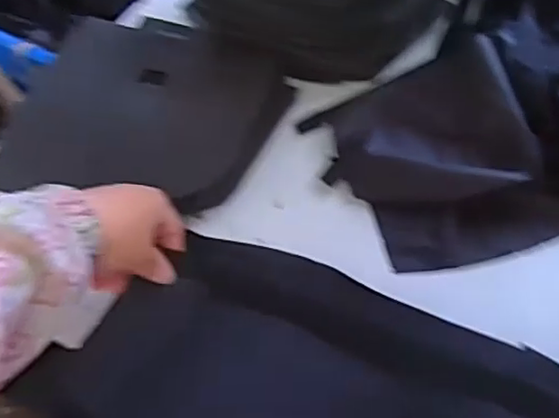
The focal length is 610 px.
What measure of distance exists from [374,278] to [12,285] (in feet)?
0.88

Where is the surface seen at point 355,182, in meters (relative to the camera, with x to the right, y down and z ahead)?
(0.074, -0.027, 0.577)

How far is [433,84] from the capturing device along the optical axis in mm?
569

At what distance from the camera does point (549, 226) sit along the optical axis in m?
0.53

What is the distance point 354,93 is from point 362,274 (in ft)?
0.66

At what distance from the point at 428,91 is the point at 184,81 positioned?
0.24 meters

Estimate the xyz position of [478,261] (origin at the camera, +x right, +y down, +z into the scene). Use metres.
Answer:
(0.181, 0.047, 0.535)

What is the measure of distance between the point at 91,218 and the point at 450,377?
27.6 centimetres

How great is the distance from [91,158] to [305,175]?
193 millimetres

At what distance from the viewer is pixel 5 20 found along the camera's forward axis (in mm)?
941

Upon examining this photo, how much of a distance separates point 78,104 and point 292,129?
0.20m

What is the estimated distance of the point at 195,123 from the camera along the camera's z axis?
2.045 feet

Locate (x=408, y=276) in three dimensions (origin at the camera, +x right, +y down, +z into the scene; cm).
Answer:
(11.6, 5.8, 53.5)

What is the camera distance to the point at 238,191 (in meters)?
0.60

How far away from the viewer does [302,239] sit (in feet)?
1.87

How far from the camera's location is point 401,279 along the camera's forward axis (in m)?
0.53

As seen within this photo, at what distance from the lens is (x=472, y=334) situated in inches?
18.44

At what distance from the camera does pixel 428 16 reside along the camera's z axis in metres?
0.62
